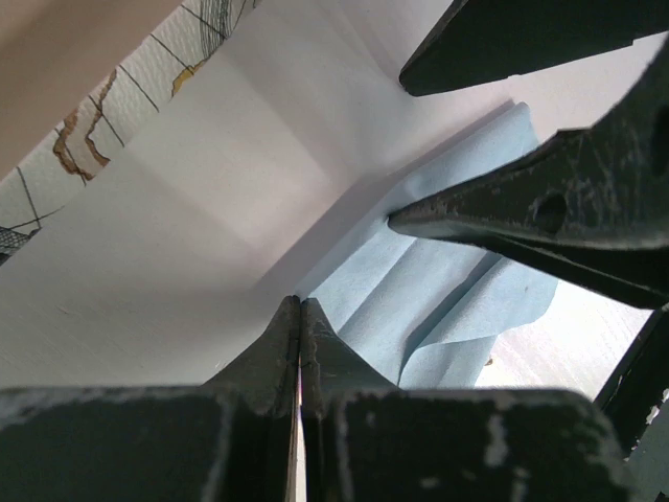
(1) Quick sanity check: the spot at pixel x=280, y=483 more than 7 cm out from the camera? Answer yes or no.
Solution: no
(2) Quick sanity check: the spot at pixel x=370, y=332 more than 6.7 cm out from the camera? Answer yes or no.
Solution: yes
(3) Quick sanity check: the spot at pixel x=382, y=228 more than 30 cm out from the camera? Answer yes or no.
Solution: no
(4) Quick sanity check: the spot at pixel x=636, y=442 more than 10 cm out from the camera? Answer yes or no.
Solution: yes
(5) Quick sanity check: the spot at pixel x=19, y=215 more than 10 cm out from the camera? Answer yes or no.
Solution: no
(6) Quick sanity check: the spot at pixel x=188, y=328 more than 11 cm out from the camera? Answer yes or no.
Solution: yes
